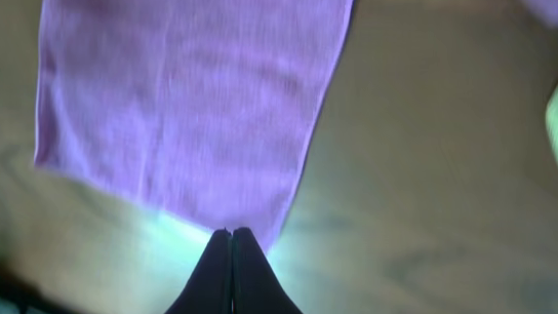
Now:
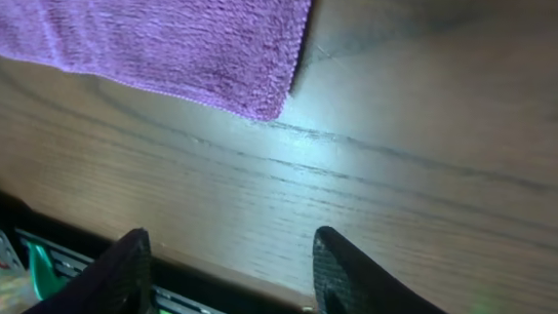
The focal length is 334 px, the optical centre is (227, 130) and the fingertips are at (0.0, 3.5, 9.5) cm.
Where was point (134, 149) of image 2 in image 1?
[167, 260]
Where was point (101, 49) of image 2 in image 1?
[171, 200]
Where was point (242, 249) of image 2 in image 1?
out of view
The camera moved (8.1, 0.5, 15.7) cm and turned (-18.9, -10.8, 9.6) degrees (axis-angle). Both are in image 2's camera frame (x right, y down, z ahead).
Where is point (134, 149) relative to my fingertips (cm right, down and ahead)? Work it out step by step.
Match in image 1: (167, 260)
Lens distortion: small
With the camera's turn undone = (167, 260) rotated by (18.9, 10.8, -9.6) degrees = (245, 146)
Shift in x = 245 - 134 = 111 px
Pixels from centre = 245 - 227 = 18 px
Depth = (focal length * move right - pixels from centre * move ahead) / shift = (334 * 8.1 - 18 * 15.7) / 111 = (2705.4 - 282.6) / 111 = 2422.8 / 111 = 21.8 cm
Right of the camera = (x - centre x) * depth / focal length = (134 - 227) * 21.8 / 334 = -6.1 cm
Down from the camera = (y - centre y) * depth / focal length = (149 - 130) * 21.8 / 334 = 1.2 cm
Offset = (right, down, depth) - fingertips = (-6.1, 1.2, 21.8) - (0.0, 3.5, 9.5) = (-6.1, -2.3, 12.3) cm
Between the fingers? no
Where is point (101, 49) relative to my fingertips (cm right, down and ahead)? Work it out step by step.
Match in image 1: (171, 200)
Lens distortion: small
With the camera's turn undone = (171, 200) rotated by (18.9, 10.8, -9.6) degrees = (238, 92)
Shift in x = 238 - 101 = 137 px
Pixels from centre = 238 - 227 = 11 px
Depth = (focal length * move right - pixels from centre * move ahead) / shift = (334 * 8.1 - 11 * 15.7) / 137 = (2705.4 - 172.7) / 137 = 2532.7 / 137 = 18.5 cm
Right of the camera = (x - centre x) * depth / focal length = (101 - 227) * 18.5 / 334 = -7.0 cm
Down from the camera = (y - centre y) * depth / focal length = (49 - 130) * 18.5 / 334 = -4.5 cm
Offset = (right, down, depth) - fingertips = (-7.0, -4.5, 18.5) - (0.0, 3.5, 9.5) = (-7.0, -8.0, 9.0) cm
Between the fingers? no
